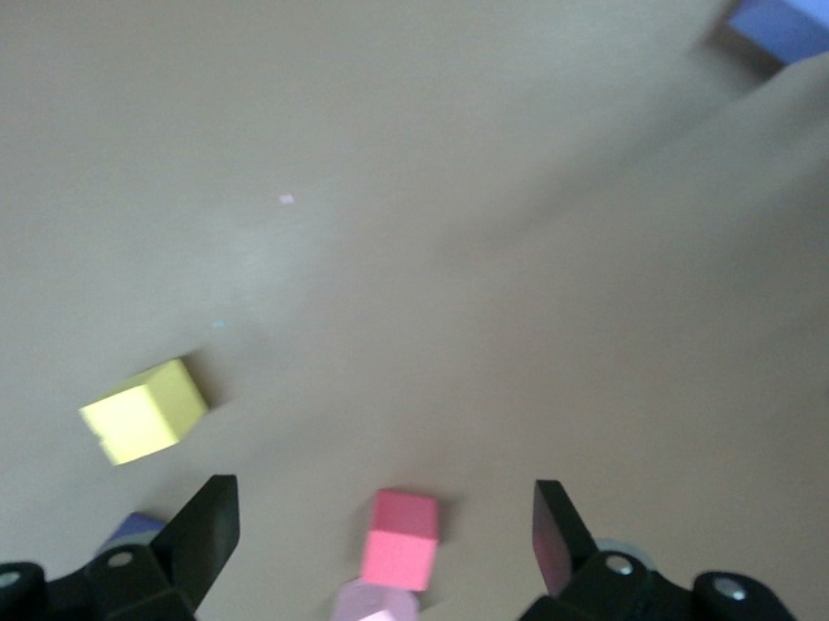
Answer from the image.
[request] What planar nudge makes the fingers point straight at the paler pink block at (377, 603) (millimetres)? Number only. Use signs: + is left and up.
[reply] 30, -247
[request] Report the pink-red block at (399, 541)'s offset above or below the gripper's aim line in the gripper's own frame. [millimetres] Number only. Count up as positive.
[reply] -166
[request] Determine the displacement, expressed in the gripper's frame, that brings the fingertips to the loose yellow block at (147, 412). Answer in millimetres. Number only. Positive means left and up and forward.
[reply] 218, -41, 252
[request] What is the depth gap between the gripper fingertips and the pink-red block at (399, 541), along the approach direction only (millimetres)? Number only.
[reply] 274
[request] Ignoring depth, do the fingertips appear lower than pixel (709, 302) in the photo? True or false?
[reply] true
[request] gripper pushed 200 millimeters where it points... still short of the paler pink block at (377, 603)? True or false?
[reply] true
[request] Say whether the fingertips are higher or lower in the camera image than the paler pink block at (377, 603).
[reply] higher
